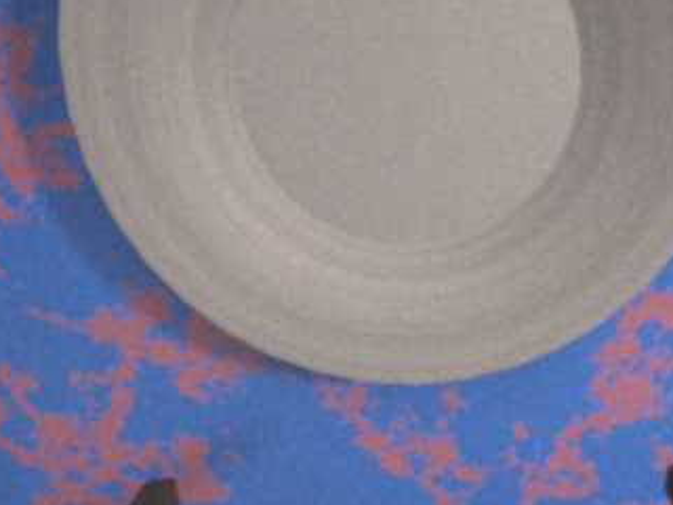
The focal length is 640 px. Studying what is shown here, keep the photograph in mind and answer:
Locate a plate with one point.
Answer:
(406, 45)

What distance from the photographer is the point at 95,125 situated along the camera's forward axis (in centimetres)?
16.7

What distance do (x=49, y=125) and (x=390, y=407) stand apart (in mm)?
135

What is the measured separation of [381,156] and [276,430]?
10.6 cm

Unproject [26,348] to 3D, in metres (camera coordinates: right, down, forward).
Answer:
(-0.100, 0.032, 0.223)

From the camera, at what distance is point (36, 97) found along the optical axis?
7.43 inches

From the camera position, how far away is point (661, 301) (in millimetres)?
193

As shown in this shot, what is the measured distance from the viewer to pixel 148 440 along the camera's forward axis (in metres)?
0.23

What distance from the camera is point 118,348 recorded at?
219 millimetres

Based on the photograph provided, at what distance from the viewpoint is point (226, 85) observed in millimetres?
176

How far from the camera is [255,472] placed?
235 millimetres

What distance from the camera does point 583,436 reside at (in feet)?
0.71

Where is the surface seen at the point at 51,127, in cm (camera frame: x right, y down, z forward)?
(-7.9, -3.5, 19.2)
